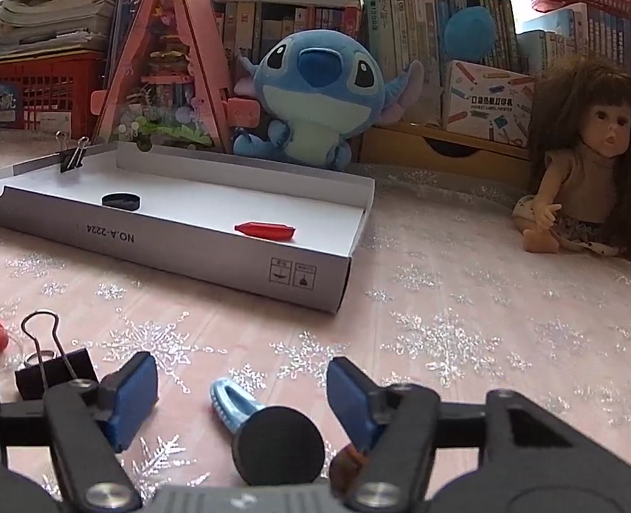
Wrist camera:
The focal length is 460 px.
> Checking: how far is the surface at (123, 68) from the surface at (515, 270)?
Around 0.476 meters.
> Could you estimate how far the surface at (535, 58) is from the camera?
Around 0.558 meters.
> In this picture, how far from the camera is the surface at (178, 99)?
Around 0.512 meters.
> How far away from the viewer does the surface at (515, 270) sit?
Around 0.386 meters.
> Now find how far the surface at (210, 237) is from the surface at (617, 302).
Around 0.349 meters.
> What's the distance to the surface at (540, 8) from the camera position?
Around 0.613 meters.
> Quick check: how far is the surface at (535, 58) from the surface at (540, 8)?
Around 0.148 meters.
